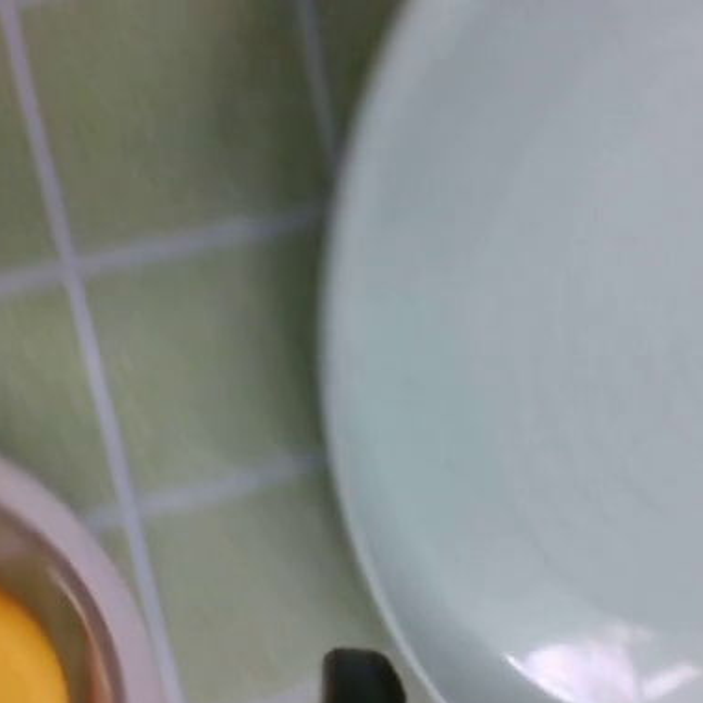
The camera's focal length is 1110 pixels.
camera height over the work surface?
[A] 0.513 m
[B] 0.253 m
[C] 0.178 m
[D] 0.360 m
[C]

